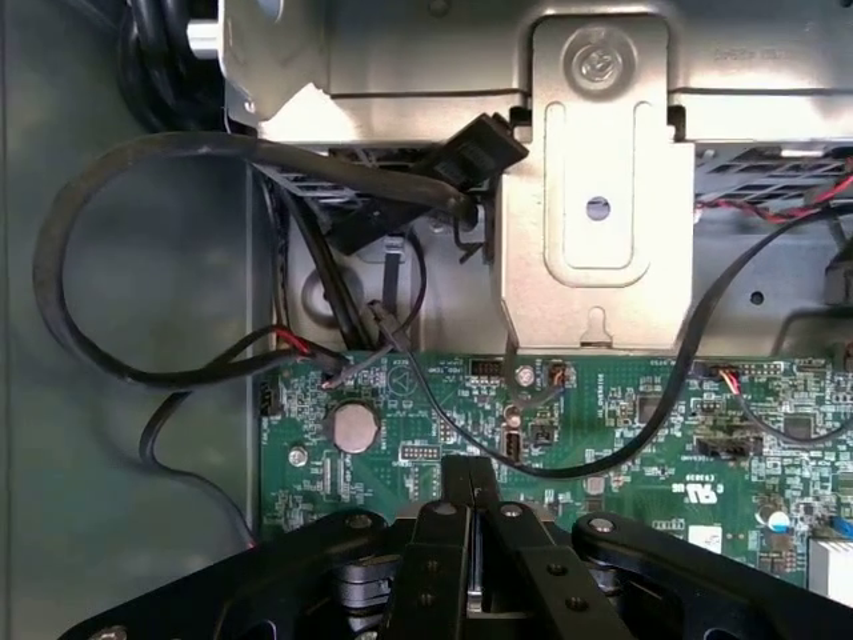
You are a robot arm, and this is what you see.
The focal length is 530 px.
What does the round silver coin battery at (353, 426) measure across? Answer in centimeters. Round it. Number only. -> 2
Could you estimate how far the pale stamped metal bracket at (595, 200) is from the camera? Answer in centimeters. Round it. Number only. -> 13
